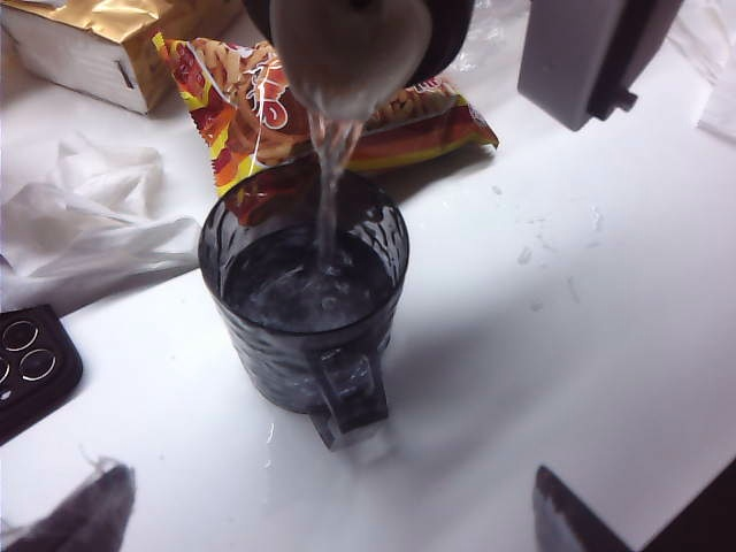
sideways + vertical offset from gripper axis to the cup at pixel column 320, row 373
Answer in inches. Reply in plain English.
It's 0.5 inches left and 2.0 inches down.
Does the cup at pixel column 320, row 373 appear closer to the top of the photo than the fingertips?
Yes.
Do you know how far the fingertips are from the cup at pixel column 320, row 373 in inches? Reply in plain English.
Around 4.2 inches, I'd say.
